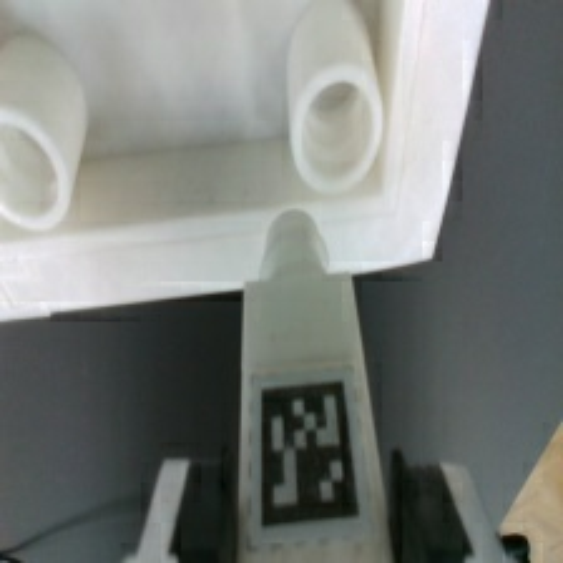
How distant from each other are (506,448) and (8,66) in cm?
36.9

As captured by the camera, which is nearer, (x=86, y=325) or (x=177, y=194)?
(x=177, y=194)

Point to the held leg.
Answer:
[307, 378]

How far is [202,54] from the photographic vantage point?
0.505 ft

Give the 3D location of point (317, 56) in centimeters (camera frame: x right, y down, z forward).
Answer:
(1.1, -4.3, 13.7)

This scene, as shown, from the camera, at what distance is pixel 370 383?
0.908ft

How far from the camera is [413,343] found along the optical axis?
0.848ft

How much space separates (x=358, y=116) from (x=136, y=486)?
0.262 metres

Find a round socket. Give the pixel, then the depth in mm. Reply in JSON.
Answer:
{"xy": [335, 106], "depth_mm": 163}

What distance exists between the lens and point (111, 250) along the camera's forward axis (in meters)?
0.162

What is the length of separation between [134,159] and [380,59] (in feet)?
0.340

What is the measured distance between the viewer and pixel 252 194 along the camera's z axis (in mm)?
161

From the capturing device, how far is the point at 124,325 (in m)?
0.231

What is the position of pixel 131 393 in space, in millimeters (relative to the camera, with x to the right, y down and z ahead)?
(-102, 43, 264)

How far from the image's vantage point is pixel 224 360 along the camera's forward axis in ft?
0.835

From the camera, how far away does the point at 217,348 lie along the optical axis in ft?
0.813

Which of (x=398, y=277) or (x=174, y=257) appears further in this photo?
(x=398, y=277)

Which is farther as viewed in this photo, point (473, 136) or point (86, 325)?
point (86, 325)

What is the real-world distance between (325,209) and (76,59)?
3.97 inches
